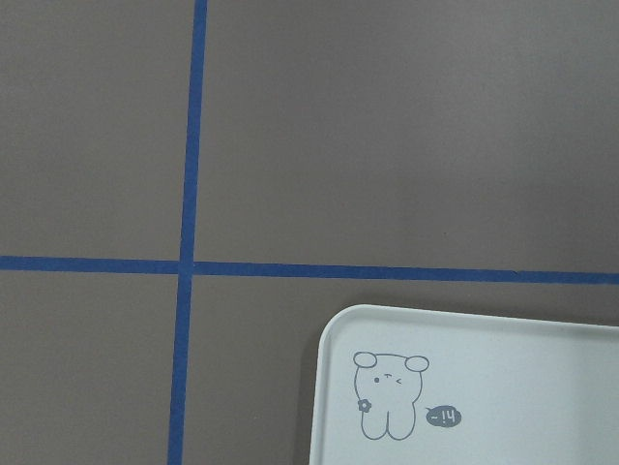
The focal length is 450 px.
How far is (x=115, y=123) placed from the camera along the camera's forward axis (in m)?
0.341

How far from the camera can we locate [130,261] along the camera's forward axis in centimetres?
32.8

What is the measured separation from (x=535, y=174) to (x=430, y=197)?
3.89 inches

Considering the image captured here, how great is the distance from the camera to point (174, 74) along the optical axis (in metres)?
0.354

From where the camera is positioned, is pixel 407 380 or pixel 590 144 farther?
pixel 590 144

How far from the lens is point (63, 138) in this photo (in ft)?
1.095

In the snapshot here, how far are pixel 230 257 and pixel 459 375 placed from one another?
0.653 feet

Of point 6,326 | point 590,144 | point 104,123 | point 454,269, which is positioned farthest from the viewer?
point 590,144

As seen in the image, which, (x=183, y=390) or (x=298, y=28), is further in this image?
(x=298, y=28)

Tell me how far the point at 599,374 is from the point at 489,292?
112 mm

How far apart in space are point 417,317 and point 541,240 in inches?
5.16

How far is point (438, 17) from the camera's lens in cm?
39.7

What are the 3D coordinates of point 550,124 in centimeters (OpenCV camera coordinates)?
(21.3, -9.8, 39.8)

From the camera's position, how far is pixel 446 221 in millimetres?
370

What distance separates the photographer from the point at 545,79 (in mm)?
404

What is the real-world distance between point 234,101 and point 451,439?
1.018ft

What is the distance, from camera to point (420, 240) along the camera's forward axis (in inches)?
14.32

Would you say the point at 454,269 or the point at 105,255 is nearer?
the point at 105,255

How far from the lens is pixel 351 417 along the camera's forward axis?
0.332 m

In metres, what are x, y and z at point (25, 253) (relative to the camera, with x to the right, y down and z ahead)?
(-0.202, 0.013, 0.318)

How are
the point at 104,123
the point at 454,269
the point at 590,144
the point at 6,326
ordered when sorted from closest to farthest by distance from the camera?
the point at 6,326
the point at 104,123
the point at 454,269
the point at 590,144

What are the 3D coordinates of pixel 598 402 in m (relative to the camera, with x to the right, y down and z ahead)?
(0.233, 0.135, 0.361)

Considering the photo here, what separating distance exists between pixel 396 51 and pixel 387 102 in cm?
4.7
